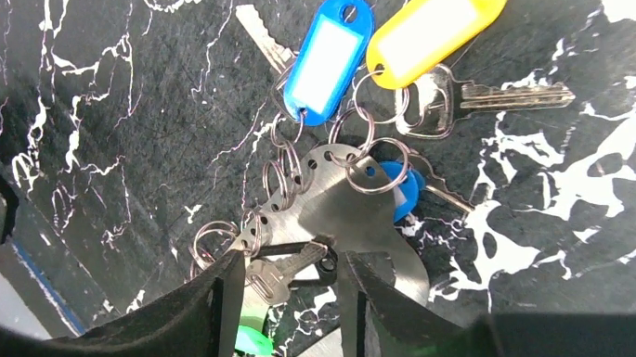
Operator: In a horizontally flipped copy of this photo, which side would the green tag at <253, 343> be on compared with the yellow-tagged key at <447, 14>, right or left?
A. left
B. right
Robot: B
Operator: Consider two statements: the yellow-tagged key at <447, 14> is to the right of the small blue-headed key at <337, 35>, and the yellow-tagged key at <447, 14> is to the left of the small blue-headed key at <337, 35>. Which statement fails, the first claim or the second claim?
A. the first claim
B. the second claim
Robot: B
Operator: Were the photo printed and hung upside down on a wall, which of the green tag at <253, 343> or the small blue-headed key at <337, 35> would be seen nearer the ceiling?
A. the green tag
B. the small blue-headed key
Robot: A
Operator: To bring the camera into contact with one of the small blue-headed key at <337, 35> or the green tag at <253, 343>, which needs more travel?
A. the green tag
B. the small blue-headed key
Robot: A
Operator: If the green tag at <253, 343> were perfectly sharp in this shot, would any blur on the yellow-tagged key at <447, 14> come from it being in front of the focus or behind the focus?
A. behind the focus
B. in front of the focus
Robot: B
